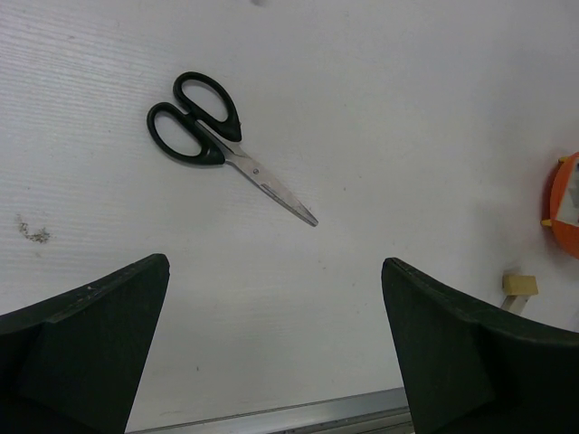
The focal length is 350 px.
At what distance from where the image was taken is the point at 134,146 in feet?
0.802

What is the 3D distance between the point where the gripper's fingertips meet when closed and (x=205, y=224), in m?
0.131

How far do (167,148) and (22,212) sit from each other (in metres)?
0.098

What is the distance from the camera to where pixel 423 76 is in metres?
0.353

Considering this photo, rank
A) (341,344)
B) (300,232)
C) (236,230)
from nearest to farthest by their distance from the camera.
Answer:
(236,230), (300,232), (341,344)

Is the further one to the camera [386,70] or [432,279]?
[386,70]

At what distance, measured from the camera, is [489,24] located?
390 millimetres

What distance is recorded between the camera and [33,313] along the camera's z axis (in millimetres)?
85

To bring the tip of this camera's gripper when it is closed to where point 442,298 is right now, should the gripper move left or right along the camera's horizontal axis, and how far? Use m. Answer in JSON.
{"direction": "right", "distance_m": 0.049}

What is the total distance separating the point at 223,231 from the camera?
0.896 feet

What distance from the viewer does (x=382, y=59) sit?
330 millimetres

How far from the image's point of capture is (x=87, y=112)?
9.11 inches

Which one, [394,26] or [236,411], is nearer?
[236,411]

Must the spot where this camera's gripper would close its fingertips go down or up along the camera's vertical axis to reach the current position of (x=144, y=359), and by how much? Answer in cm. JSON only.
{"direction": "down", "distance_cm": 3.3}

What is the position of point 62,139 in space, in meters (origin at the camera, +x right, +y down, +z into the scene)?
(-0.144, -0.054, 0.226)

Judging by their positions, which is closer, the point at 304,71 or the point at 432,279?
the point at 432,279

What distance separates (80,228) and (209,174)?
95 millimetres

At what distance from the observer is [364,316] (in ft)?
1.096

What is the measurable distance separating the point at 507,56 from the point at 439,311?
437mm

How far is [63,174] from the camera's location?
227 mm

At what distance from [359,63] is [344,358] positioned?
0.271 metres

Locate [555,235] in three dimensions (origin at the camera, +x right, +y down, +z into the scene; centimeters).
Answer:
(33.6, 1.6, 43.5)

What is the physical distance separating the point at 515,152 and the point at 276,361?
36.6 cm

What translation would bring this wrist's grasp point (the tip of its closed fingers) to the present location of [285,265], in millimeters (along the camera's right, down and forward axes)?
(5, 19, 147)

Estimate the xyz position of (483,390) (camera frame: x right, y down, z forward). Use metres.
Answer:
(0.041, 0.035, 0.073)

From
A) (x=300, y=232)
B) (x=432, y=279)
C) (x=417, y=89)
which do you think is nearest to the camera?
(x=432, y=279)

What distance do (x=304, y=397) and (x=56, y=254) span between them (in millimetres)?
228
